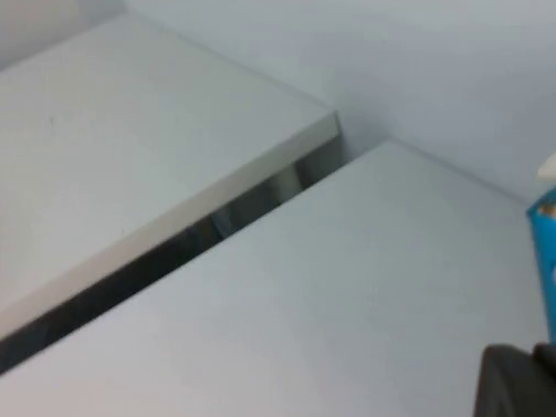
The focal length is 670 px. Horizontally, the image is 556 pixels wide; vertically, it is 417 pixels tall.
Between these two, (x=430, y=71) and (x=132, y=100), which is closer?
(x=430, y=71)

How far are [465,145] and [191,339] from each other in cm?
29.6

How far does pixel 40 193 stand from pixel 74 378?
283mm

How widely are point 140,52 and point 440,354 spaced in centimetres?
67.1

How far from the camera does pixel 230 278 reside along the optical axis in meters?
0.58

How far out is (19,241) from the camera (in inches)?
26.92

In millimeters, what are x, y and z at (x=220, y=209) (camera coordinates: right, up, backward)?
(-61, -1, -703)

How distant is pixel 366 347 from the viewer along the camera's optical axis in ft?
1.61

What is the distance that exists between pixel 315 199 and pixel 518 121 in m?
0.19

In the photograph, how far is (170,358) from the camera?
52.5cm

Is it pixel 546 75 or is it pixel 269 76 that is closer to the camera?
pixel 546 75

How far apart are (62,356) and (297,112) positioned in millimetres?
361

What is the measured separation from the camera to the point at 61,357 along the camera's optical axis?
1.821ft

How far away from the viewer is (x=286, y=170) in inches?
28.75

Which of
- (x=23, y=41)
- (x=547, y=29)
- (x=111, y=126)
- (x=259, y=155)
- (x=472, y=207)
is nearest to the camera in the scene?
(x=547, y=29)

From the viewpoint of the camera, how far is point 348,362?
48.4 centimetres

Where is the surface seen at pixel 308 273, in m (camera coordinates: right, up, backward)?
(0.026, -0.055, -0.559)

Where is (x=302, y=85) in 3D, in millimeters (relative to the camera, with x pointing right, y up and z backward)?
(28, 142, -774)

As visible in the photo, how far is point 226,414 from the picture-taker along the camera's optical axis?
0.48 m

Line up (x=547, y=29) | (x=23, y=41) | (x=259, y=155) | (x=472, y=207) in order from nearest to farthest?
(x=547, y=29), (x=472, y=207), (x=259, y=155), (x=23, y=41)

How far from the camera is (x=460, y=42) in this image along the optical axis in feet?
1.77

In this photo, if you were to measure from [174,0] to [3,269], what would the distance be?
453 millimetres

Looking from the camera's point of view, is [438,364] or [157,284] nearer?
[438,364]
